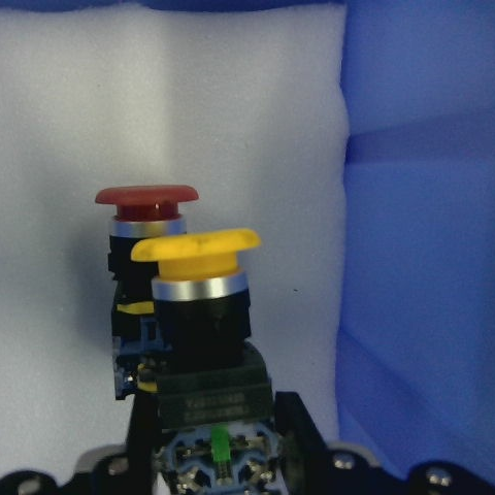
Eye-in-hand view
The gripper tips — how far from the yellow button near x=189, y=257? A rough figure will do. 2 in
Determine whether the red-capped button near x=140, y=203 is positioned to the right of the gripper in the frame. True or false? False
Moving forward 0.3 in along where it's aimed, does the hand stay short of the red-capped button near x=140, y=203? True or false? True
